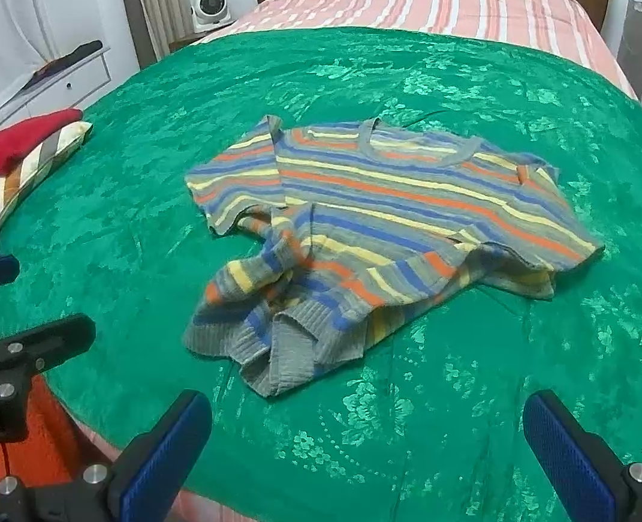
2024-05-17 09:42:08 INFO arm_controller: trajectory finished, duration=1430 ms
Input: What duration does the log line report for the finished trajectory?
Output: The log reports a duration of 1430 ms.
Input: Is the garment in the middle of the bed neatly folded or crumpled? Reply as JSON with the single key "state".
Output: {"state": "crumpled"}
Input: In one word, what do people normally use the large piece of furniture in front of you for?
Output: Sleeping
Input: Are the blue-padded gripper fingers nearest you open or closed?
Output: They are open
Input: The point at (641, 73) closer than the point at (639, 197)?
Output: Nope
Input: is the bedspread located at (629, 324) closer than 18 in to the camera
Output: Yep
